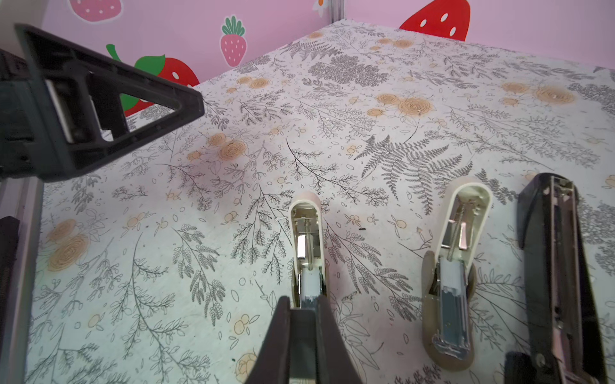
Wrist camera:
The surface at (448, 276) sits fifteen centimetres from the camera.
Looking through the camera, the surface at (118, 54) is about forty centimetres away.
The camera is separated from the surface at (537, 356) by twelve centimetres.
